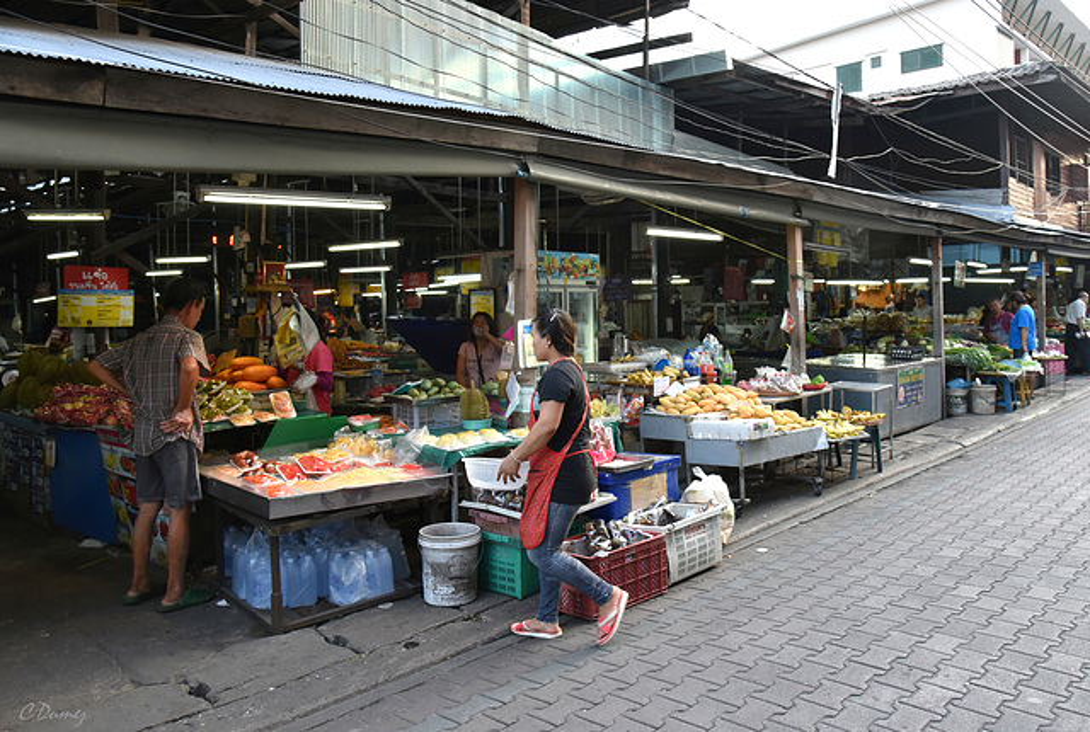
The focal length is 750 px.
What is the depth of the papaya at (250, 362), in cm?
768.8
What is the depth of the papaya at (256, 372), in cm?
758.6
